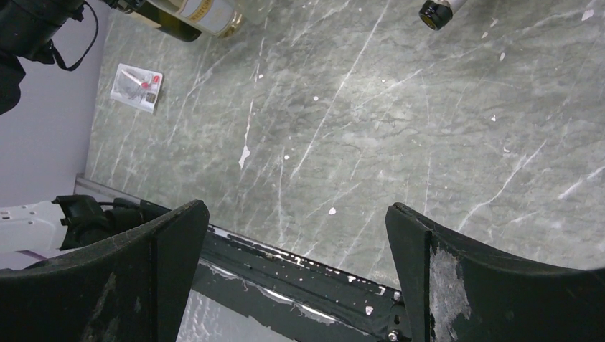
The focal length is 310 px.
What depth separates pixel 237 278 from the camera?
1.606 feet

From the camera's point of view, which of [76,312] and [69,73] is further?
[69,73]

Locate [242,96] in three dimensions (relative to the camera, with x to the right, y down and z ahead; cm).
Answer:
(-9.9, -12.3, 51.5)

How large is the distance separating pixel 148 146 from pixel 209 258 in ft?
0.92

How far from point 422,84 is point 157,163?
50.7 cm

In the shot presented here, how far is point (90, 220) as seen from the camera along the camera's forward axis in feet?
1.67

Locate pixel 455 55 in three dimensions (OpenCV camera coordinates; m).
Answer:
(0.175, -0.132, 0.349)

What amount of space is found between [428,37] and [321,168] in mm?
209

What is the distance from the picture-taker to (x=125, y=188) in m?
0.67

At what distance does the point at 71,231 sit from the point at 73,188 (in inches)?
14.60

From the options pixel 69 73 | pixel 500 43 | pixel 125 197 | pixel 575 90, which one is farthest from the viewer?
pixel 69 73

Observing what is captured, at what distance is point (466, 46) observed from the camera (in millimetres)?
343

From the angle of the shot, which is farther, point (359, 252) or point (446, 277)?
point (359, 252)

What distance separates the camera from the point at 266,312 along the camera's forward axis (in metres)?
0.46

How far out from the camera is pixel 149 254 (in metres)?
0.10

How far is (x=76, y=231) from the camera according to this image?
0.49m

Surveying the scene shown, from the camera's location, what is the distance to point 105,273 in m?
0.08

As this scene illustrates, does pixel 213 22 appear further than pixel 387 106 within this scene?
Yes

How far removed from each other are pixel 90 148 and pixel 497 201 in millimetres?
853

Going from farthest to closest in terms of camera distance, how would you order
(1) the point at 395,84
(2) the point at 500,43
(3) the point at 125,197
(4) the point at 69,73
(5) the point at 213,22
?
1. (4) the point at 69,73
2. (3) the point at 125,197
3. (5) the point at 213,22
4. (1) the point at 395,84
5. (2) the point at 500,43

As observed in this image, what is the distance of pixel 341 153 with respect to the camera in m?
0.42

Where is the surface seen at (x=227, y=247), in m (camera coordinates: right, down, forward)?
(-0.123, 0.124, 0.509)

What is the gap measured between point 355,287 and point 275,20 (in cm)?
41.2
